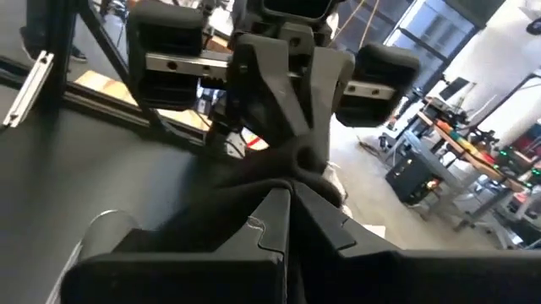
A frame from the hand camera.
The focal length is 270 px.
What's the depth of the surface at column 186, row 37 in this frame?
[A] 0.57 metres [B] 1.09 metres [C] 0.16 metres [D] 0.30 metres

[C] 0.16 metres

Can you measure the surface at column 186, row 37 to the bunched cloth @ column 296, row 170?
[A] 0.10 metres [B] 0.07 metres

[A] 0.10 metres

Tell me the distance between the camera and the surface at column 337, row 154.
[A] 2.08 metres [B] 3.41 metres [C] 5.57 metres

[B] 3.41 metres

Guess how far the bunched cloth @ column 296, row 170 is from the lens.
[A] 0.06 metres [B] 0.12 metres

[B] 0.12 metres

